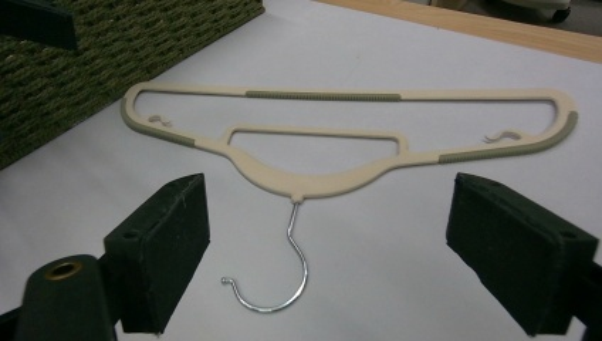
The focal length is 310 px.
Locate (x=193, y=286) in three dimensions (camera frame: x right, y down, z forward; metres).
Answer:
(-0.066, 0.072, 0.192)

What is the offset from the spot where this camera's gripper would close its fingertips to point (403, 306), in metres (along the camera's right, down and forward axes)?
(0.049, 0.069, 0.059)

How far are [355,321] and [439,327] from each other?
0.044 meters

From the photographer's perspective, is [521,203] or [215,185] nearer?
[521,203]

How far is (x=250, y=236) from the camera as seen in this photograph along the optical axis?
8.25 inches

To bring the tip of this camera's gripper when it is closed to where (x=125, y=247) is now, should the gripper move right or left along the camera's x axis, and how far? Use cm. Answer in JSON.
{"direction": "left", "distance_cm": 4.5}

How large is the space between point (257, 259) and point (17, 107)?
0.257 m

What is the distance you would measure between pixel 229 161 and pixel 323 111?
96 millimetres

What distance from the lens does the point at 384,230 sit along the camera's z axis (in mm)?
201

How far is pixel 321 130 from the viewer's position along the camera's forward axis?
0.266 m

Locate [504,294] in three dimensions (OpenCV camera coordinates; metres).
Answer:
(0.052, 0.032, 0.078)

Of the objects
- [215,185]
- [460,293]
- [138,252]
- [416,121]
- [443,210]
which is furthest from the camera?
[416,121]

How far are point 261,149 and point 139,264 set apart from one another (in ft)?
0.657

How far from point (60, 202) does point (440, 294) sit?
286mm

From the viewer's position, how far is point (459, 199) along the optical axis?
0.094 meters

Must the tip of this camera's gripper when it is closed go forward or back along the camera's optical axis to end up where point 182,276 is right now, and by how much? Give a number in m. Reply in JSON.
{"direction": "back", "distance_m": 0.032}

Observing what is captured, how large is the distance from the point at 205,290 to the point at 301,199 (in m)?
0.086

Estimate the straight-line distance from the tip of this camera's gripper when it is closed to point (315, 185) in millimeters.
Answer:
116

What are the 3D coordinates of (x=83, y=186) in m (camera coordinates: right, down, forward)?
(-0.181, 0.014, 0.255)

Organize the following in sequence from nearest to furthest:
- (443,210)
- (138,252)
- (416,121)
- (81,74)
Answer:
(138,252), (443,210), (416,121), (81,74)

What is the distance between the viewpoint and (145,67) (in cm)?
33.7

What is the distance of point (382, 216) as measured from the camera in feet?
0.683

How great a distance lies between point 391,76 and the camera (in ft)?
1.005

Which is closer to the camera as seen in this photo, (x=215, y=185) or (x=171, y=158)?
(x=215, y=185)

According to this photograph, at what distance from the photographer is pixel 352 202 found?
0.716ft

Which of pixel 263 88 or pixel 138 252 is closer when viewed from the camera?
pixel 138 252

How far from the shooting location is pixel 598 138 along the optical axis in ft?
0.752
